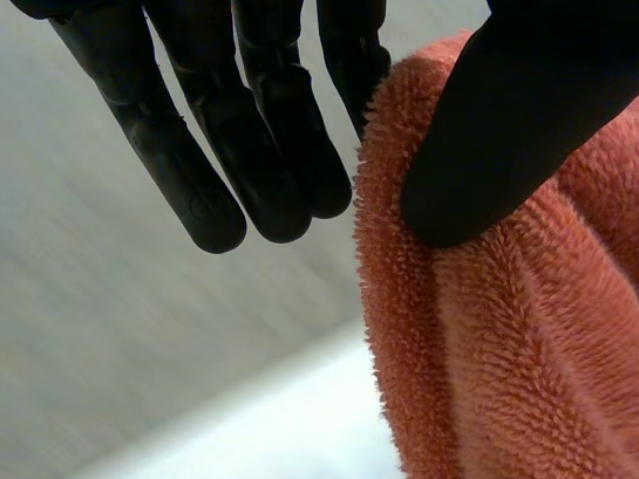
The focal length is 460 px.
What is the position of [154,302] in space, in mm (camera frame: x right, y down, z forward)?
(-181, 70, 509)

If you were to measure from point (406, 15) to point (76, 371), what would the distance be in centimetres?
57.6

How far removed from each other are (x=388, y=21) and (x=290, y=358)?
0.445 m

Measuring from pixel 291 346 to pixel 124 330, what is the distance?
7.47 inches

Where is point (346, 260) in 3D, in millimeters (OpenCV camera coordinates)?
(34, 27, 585)

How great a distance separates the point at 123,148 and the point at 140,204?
6.1cm

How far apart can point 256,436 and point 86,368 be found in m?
0.194

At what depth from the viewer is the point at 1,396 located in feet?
1.523

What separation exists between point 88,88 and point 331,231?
30.6 centimetres

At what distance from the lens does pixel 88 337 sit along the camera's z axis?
1.603ft

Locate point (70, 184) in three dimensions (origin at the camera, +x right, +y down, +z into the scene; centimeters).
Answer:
(-25.4, -5.6, 47.7)

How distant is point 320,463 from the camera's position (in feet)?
1.402

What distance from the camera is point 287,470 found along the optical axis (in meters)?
0.433

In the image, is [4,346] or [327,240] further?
[327,240]

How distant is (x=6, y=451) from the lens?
1.535 ft

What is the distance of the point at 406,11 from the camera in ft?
1.953

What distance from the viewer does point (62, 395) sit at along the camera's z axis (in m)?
0.483

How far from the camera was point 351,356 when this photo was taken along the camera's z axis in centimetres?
58.1

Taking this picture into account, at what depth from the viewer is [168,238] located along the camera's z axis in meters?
0.511

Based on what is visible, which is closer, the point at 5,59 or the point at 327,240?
the point at 5,59
